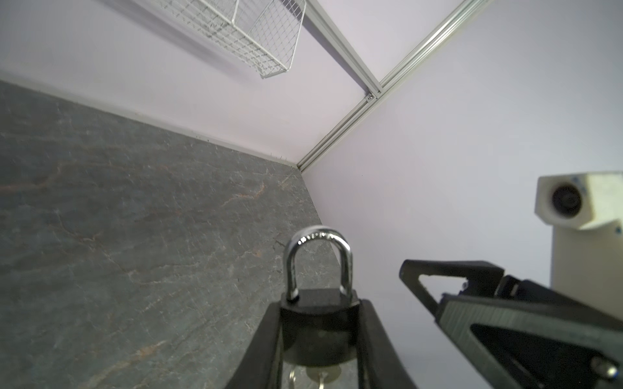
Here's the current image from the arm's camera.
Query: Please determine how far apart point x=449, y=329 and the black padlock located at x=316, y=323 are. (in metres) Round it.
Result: They're about 0.07 m apart.
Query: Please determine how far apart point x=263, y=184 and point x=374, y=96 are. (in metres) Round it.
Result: They're about 0.45 m apart.
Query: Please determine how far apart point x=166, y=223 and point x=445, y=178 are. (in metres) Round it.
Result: They're about 0.68 m apart.
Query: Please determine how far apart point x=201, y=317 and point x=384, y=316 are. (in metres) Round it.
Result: They're about 0.53 m apart.
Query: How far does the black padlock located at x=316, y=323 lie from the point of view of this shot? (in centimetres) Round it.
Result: That's 8 cm.
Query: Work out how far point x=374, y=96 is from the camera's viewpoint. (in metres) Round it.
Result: Roughly 0.73 m.
